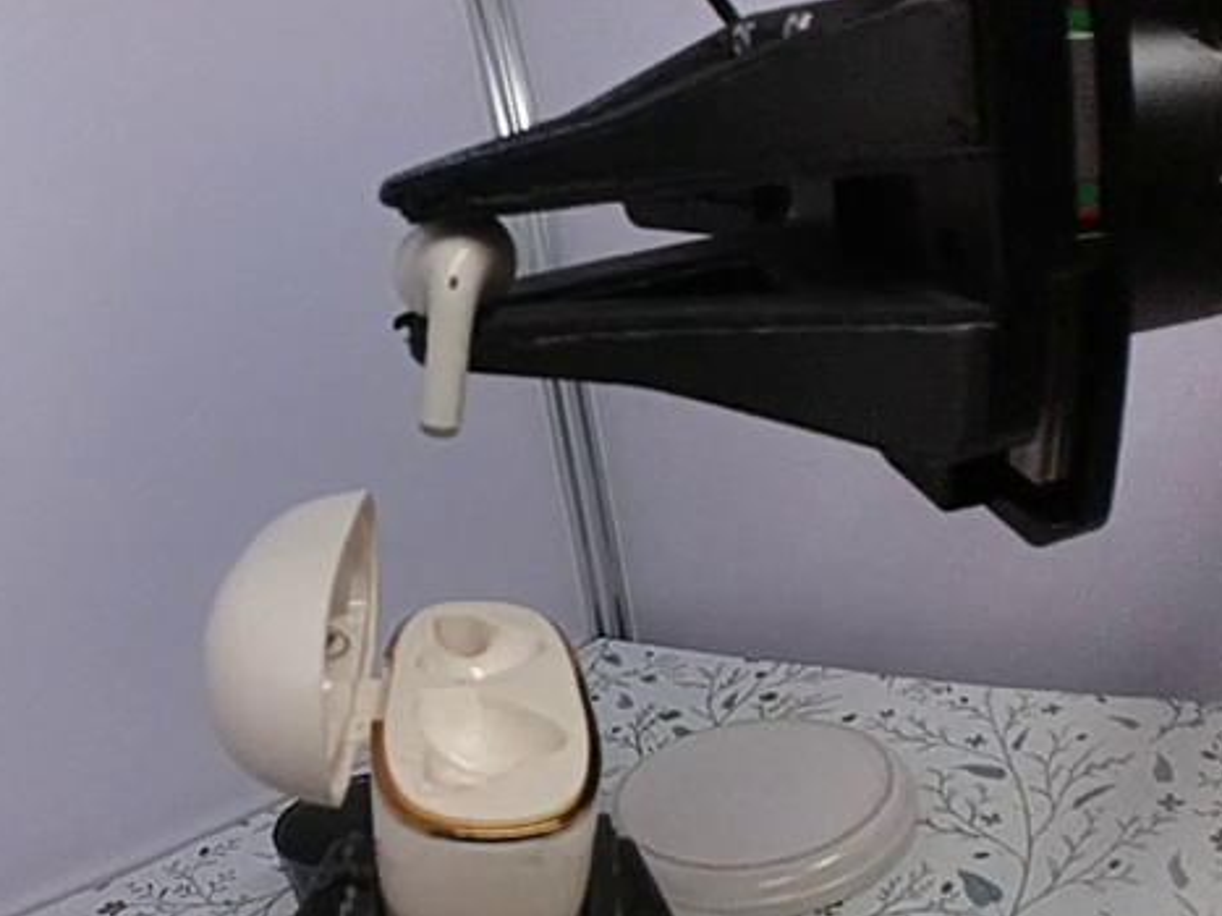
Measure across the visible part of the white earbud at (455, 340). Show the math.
Actual size ≈ 2.7 cm
Edges: (455, 226), (455, 430)
Size in pixels = 430 - 226 = 204 px
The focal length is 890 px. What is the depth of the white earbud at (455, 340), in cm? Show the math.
Depth = focal length · actual size / size in pixels = 890 · 2.7 / 204 = 11.8 cm
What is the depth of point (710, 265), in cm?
13.6
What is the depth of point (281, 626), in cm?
7.8
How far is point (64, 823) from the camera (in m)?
0.52
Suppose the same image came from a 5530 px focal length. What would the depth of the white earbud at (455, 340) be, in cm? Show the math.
Depth = focal length · actual size / size in pixels = 5530 · 2.7 / 204 = 73.2 cm
